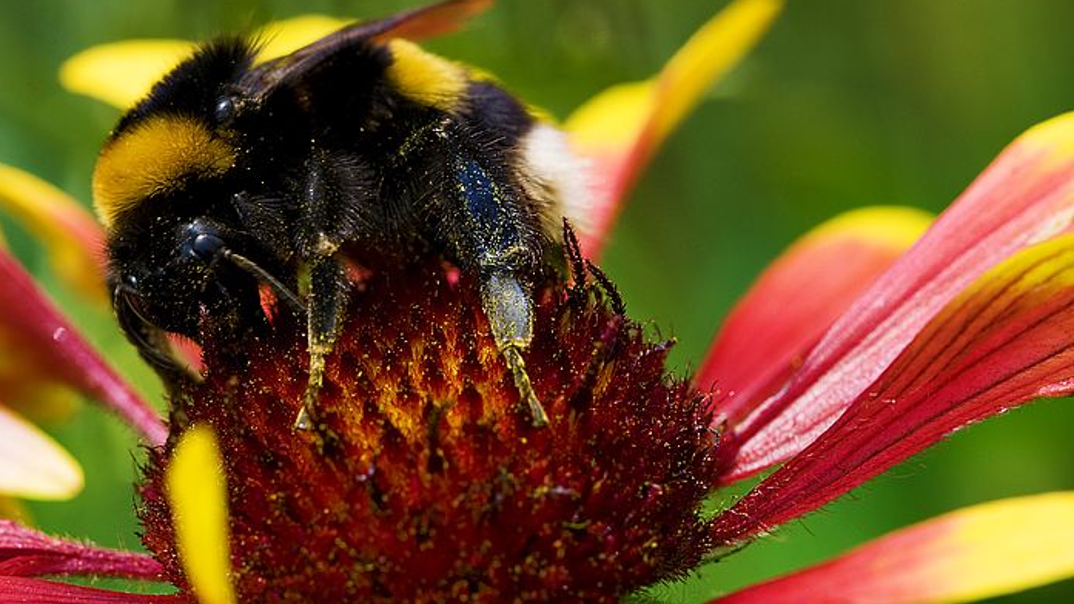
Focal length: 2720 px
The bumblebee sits 111 millimeters from the camera.
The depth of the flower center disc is 105 millimeters.
